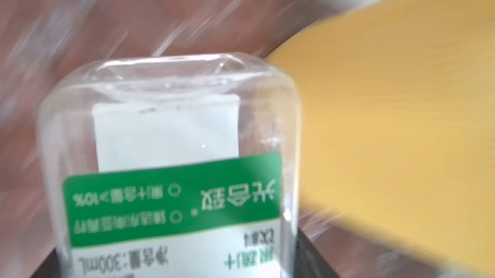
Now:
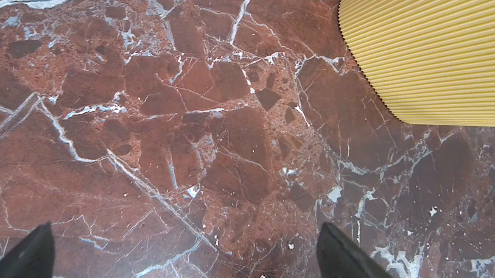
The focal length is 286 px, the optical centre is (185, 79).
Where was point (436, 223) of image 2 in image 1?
out of view
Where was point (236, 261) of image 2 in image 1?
out of view
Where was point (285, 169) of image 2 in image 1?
hidden
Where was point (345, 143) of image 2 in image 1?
hidden
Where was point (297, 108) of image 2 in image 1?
hidden
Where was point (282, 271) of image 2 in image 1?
out of view
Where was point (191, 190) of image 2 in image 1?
out of view
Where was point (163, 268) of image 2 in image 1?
out of view
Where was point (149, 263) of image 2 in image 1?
out of view
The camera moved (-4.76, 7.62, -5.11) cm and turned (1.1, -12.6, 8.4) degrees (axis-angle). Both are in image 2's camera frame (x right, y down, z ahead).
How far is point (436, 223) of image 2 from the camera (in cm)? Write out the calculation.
Match in image 1: out of view, so can't triangulate
Estimated depth ≈ 36.7 cm
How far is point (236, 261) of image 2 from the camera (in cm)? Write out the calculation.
Match in image 1: out of view, so can't triangulate
Estimated depth ≈ 28.4 cm
